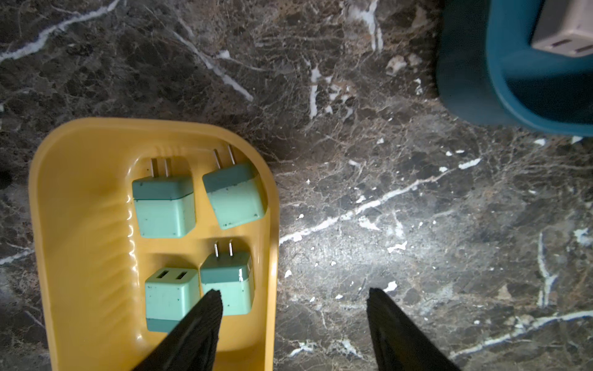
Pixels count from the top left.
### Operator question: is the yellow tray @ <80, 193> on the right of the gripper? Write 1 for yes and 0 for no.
0

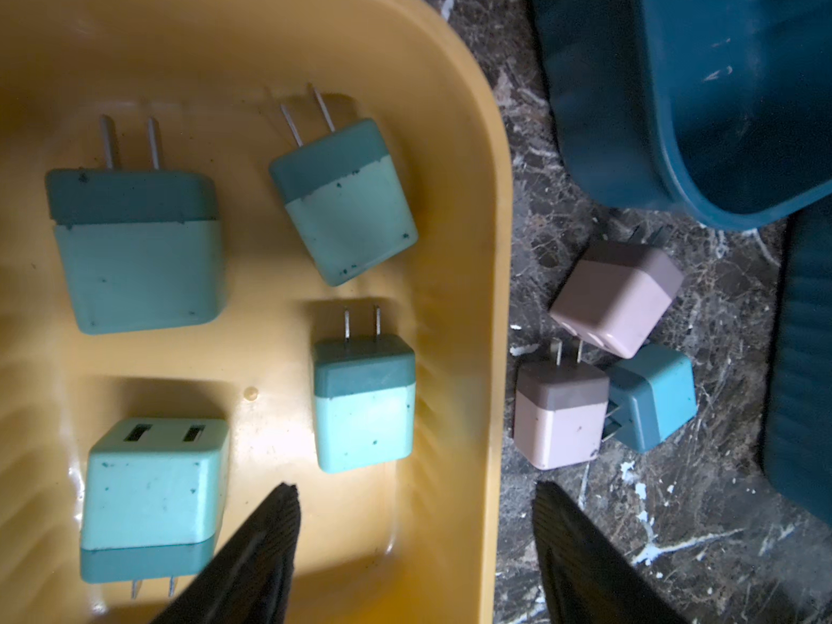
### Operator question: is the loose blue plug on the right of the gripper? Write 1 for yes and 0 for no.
1

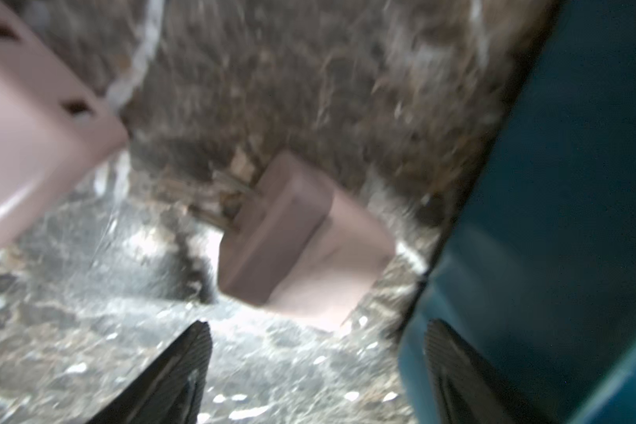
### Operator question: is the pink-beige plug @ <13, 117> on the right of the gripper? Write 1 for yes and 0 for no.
0

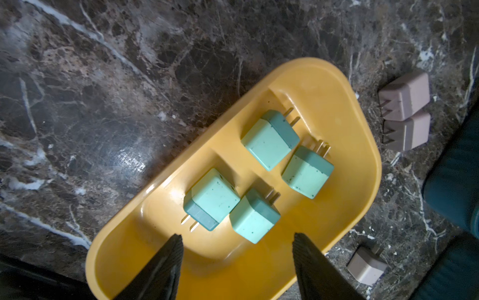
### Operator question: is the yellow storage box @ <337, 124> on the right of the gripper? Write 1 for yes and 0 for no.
1

